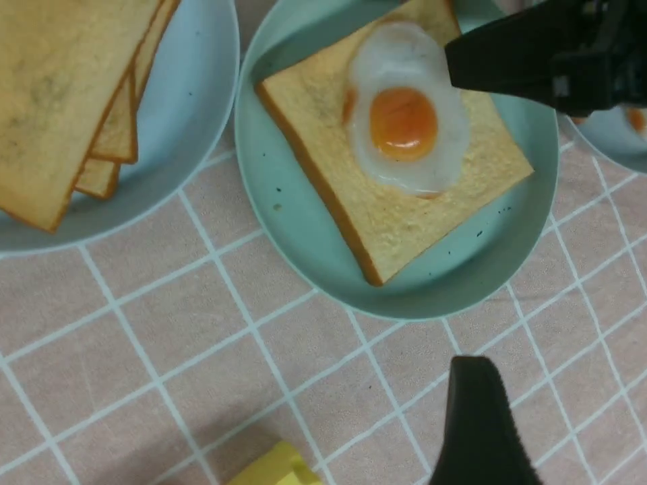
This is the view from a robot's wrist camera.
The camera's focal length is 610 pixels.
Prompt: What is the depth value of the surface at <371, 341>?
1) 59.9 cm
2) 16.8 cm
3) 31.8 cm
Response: 3

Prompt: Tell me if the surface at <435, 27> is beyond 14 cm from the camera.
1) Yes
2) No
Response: 1

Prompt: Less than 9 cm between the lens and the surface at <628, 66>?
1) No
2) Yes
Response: 1

